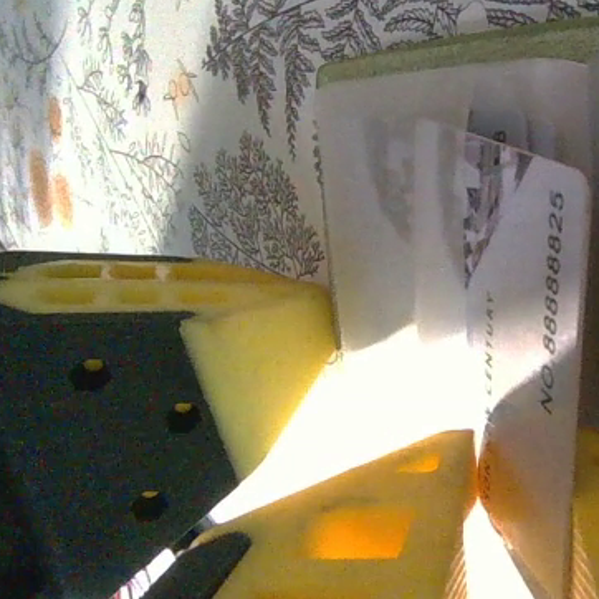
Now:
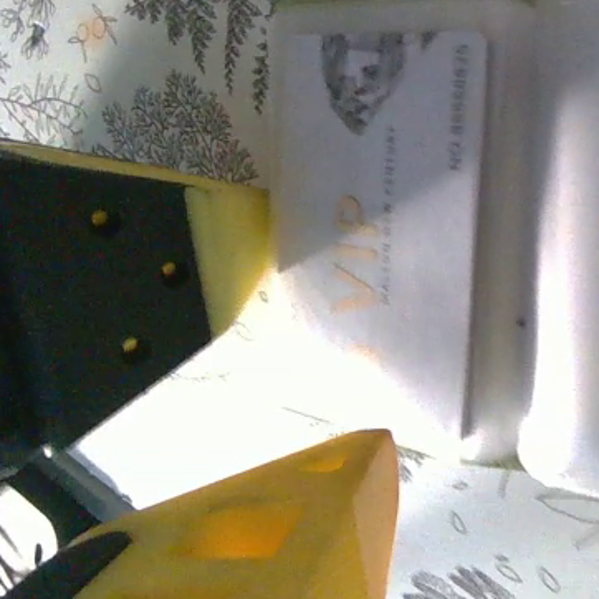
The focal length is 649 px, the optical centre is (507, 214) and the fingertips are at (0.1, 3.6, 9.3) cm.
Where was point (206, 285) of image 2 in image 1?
[221, 423]
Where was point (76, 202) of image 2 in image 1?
[64, 353]
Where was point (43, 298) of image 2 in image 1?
[36, 463]
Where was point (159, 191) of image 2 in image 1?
[154, 327]
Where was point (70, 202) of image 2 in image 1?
[57, 354]
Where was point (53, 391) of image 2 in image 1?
[62, 557]
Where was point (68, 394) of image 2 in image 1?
[81, 562]
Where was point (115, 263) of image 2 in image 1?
[113, 415]
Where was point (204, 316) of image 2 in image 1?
[223, 456]
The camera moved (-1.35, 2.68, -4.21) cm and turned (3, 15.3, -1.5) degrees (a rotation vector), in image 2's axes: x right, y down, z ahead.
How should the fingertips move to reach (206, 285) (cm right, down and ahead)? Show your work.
Same point in image 1: (221, 423)
Lens distortion: small
Corrected for the turn = (221, 423) rotated by (-3, -15.3, 1.5) degrees = (-37, 492)
Shift in x = -37 - 206 = -243 px
Pixels from centre = -37 - 507 = -544 px
Depth = (focal length * move right - pixels from centre * move ahead) / shift = (649 * (-1.35) - (-544) * (-4.21)) / (-243) = (-876.15 - 2290.24) / (-243) = -3166.39 / (-243) = 13.0 cm
Right of the camera = (x - centre x) * depth / focal length = (206 - 507) * 13.0 / 649 = -6.0 cm
Down from the camera = (y - centre y) * depth / focal length = (285 - 214) * 13.0 / 649 = 1.4 cm
From the fingertips = (right, down, depth) - fingertips = (-6.0, 1.4, 13.0) - (0.1, 3.6, 9.3) = (-6.1, -2.2, 3.7) cm
Between the fingers? no
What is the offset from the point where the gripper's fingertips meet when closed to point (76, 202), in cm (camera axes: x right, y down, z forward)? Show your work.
Same point in image 1: (64, 353)
Lens distortion: small
Corrected for the turn = (64, 353) rotated by (-3, -15.3, 1.5) degrees = (-272, 416)
Shift in x = -272 - 76 = -348 px
Pixels from centre = -272 - 507 = -779 px
Depth = (focal length * move right - pixels from centre * move ahead) / shift = (649 * (-1.35) - (-779) * (-4.21)) / (-348) = (-876.15 - 3279.59) / (-348) = -4155.74 / (-348) = 11.9 cm
Right of the camera = (x - centre x) * depth / focal length = (76 - 507) * 11.9 / 649 = -7.9 cm
Down from the camera = (y - centre y) * depth / focal length = (202 - 214) * 11.9 / 649 = -0.2 cm
From the fingertips = (right, down, depth) - fingertips = (-7.9, -0.2, 11.9) - (0.1, 3.6, 9.3) = (-8.0, -3.8, 2.6) cm
Between the fingers? no
